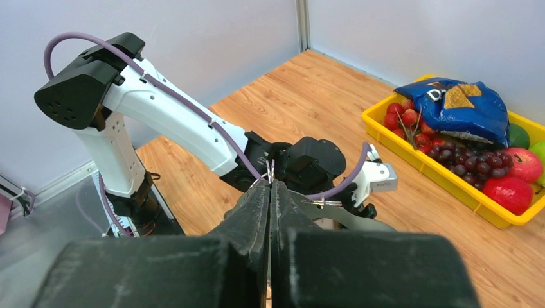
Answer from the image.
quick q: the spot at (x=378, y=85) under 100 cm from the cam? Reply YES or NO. YES
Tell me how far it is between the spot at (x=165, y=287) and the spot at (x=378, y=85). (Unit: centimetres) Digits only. 90.2
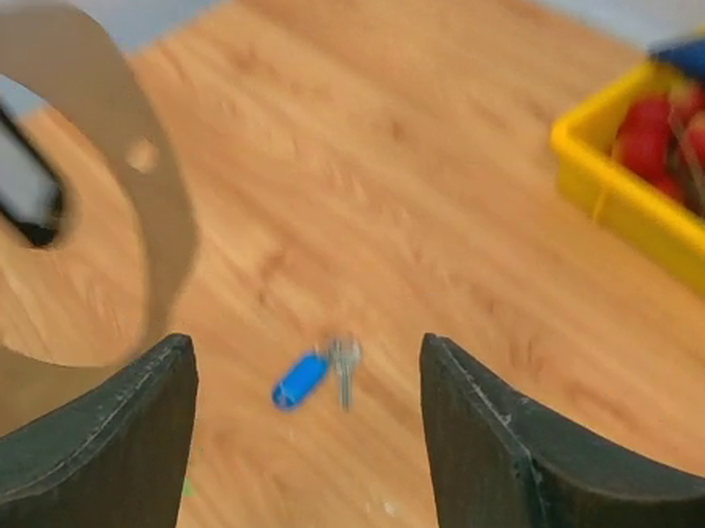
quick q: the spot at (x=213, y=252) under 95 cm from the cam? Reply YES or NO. YES
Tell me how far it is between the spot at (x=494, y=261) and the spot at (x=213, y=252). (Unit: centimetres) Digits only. 22.6
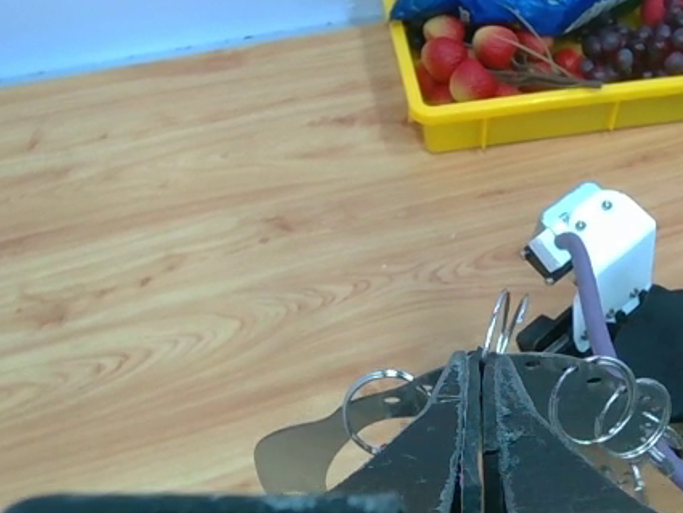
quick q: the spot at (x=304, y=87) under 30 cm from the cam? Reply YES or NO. NO
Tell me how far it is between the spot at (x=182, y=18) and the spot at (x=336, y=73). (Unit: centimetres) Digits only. 16.3
